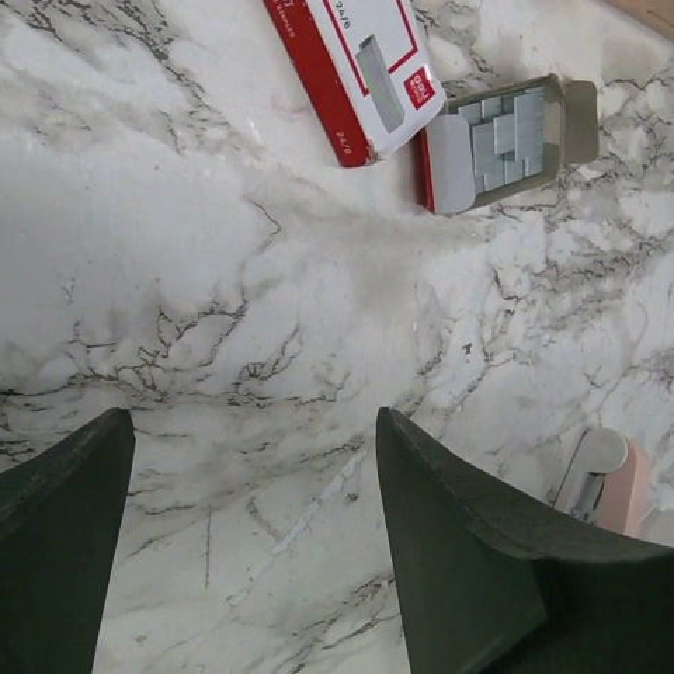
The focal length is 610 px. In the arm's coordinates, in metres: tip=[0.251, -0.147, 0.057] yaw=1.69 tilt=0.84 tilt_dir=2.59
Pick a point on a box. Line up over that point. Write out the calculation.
Box: pixel (353, 38)
Going straight down, the gripper lands at: (168, 375)
Gap right in the picture ≈ 0.053 m
Gap up in the picture ≈ 0.097 m
Picture right, in the arm's axes = (cos(yaw), sin(yaw)) = (cos(1.69), sin(1.69)) = (-0.119, 0.993)
Picture up, in the arm's axes = (-sin(yaw), cos(yaw)) = (-0.993, -0.119)
Move = gap right * picture right + gap up * picture up = 0.053 * (-0.119, 0.993) + 0.097 * (-0.993, -0.119) = (-0.103, 0.041) m
New position = tip + move = (0.251, -0.147) + (-0.103, 0.041) = (0.148, -0.106) m
Length of the move = sqrt((-0.103)^2 + 0.041^2) = 0.111 m
Lined up before moving (within 0.02 m)? 0.111 >= 0.02, so no
